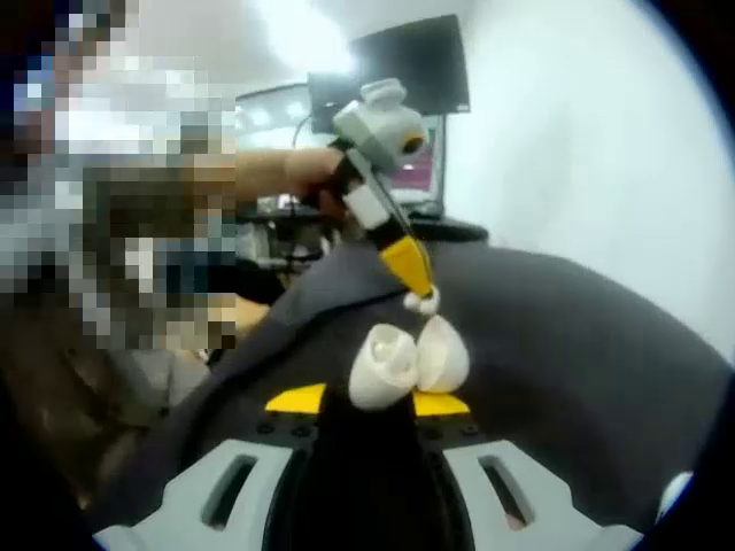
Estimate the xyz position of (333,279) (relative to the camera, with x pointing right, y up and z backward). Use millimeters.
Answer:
(-44, -3, -315)

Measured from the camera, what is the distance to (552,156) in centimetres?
60.0

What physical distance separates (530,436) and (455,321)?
0.429 ft

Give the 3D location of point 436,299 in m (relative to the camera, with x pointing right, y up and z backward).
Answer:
(0.056, -0.018, -0.192)

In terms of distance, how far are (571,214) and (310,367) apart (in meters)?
0.85

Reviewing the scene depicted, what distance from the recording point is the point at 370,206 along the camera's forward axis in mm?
170

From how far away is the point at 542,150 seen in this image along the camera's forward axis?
655mm

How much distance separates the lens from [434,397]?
0.302 ft

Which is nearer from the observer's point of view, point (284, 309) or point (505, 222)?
point (284, 309)

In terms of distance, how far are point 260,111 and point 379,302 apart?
122.46 inches

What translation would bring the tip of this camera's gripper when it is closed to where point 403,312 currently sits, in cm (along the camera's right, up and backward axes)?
(2.2, 2.2, -9.7)

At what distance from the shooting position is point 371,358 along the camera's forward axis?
0.10 metres

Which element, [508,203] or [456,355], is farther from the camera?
[508,203]

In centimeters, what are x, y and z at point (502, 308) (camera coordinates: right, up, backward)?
(14.6, -3.4, -23.4)

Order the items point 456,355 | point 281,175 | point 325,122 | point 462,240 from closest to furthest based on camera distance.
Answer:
point 456,355 < point 281,175 < point 325,122 < point 462,240

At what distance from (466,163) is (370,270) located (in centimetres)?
155.8

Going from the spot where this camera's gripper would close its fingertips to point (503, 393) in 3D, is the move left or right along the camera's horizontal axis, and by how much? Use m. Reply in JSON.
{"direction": "right", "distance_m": 0.070}

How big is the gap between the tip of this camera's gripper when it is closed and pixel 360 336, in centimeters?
5.8

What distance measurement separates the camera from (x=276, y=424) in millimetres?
70

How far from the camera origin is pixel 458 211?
173.0cm

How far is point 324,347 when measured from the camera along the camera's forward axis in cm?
16.7

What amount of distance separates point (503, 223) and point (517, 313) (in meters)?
1.04

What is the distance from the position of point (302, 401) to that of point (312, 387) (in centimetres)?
1.4

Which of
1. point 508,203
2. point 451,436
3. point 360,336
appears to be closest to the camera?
point 451,436

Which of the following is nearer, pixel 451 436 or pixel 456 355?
pixel 451 436

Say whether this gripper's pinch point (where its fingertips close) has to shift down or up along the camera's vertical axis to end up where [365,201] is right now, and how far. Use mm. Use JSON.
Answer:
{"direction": "up", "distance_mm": 110}

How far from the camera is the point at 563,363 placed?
0.436ft
